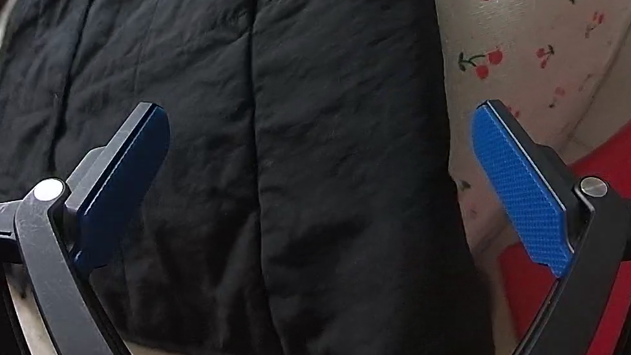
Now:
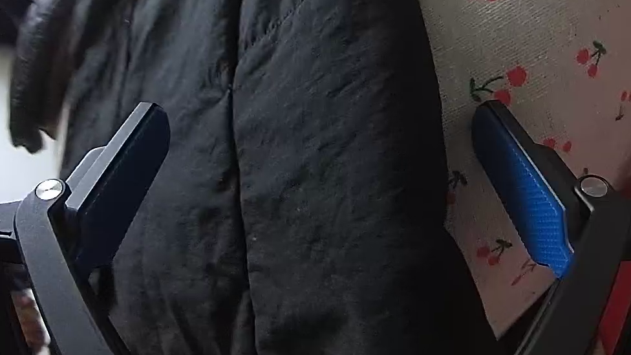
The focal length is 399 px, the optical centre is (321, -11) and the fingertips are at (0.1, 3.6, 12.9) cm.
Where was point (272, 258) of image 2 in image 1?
[291, 177]
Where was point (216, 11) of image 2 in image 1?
out of view
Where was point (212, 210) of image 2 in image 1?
[222, 138]
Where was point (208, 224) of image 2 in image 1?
[216, 149]
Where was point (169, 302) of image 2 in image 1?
[151, 230]
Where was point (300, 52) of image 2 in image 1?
[338, 8]
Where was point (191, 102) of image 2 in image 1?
[194, 40]
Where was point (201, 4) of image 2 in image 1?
out of view
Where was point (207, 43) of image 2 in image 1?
out of view
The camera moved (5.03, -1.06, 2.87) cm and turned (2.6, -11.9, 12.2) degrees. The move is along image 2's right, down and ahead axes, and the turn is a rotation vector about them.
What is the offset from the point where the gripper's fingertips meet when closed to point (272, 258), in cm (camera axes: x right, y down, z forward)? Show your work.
Match in image 1: (291, 177)
Lens distortion: too large to triangulate
Depth by eye ≈ 10.7 cm
Right of the camera ≈ -1.6 cm
Down from the camera ≈ 8.7 cm
Offset = (right, down, depth) − fingertips = (-1.6, 8.7, 10.7) − (0.1, 3.6, 12.9) = (-1.7, 5.1, -2.2) cm
Would closing now pinch that exact spot? no
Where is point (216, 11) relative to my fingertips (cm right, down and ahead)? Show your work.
Match in image 1: out of view, so can't triangulate
Depth by eye ≈ 19.9 cm
Right of the camera ≈ -5.4 cm
Down from the camera ≈ 1.1 cm
Offset = (right, down, depth) − fingertips = (-5.4, 1.1, 19.9) − (0.1, 3.6, 12.9) = (-5.5, -2.5, 7.0) cm
Would closing now pinch that exact spot? no
